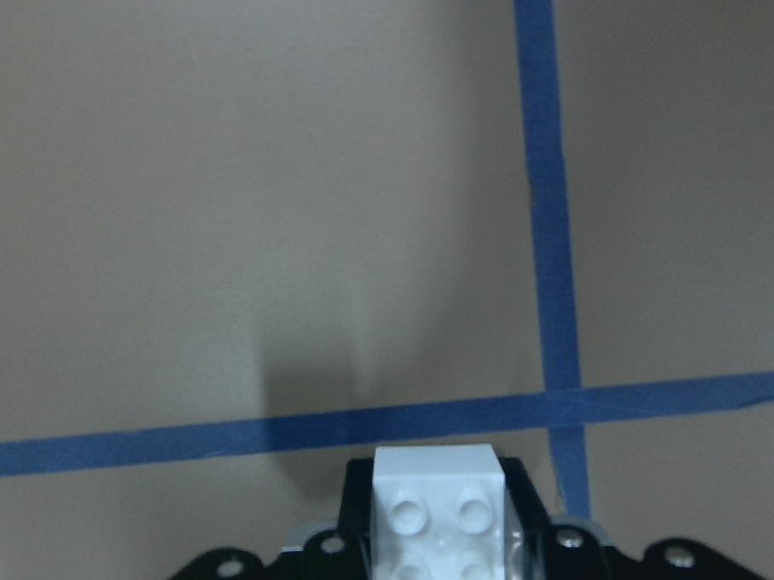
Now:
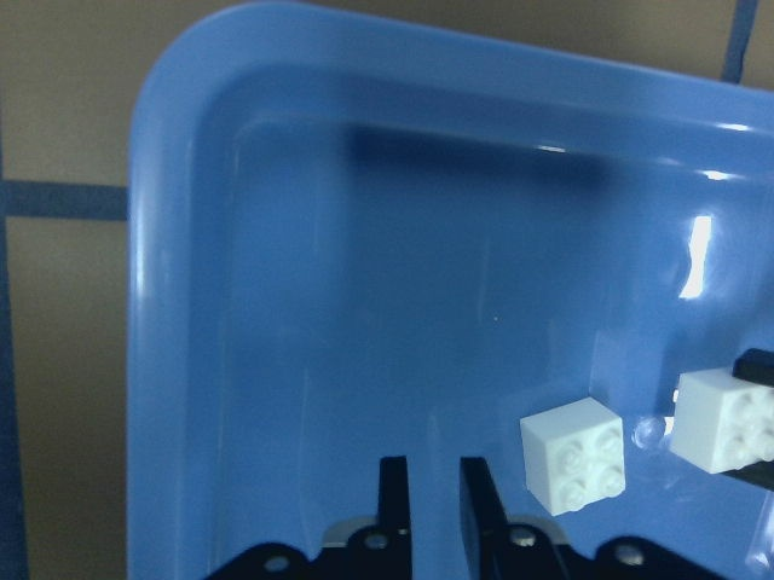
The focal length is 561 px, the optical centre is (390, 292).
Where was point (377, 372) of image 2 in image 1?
out of view
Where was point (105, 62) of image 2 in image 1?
out of view
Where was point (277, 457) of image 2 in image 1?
out of view
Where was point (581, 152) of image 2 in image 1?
out of view
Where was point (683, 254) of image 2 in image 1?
out of view
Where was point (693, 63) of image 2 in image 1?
out of view
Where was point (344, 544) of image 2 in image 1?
on the gripper
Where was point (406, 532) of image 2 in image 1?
on the gripper
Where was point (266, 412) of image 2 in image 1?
out of view
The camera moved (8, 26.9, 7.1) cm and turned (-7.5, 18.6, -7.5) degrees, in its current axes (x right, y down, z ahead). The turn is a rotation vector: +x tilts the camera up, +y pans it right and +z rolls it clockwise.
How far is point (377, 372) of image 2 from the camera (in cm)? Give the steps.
Match in image 1: out of view, so can't triangulate
Depth ≈ 19.4 cm
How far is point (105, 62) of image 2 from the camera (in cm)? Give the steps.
Match in image 1: out of view, so can't triangulate
Depth ≈ 15.0 cm
